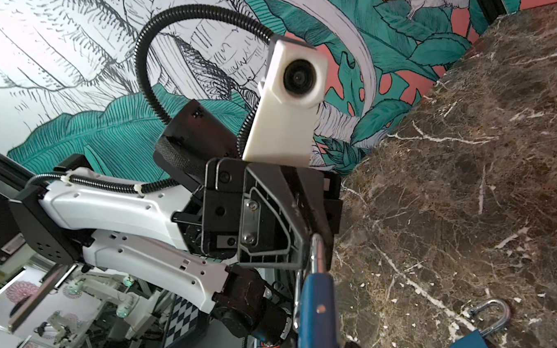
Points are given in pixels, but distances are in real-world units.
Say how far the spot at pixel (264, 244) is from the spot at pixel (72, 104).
675 millimeters

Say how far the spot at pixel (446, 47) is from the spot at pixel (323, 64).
660 millimeters

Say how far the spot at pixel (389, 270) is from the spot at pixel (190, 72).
560 millimeters

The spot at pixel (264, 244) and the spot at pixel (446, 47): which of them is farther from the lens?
the spot at pixel (446, 47)

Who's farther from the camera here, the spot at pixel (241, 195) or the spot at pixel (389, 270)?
the spot at pixel (389, 270)

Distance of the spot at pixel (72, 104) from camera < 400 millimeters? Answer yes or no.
no

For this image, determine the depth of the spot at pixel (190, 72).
657 millimeters

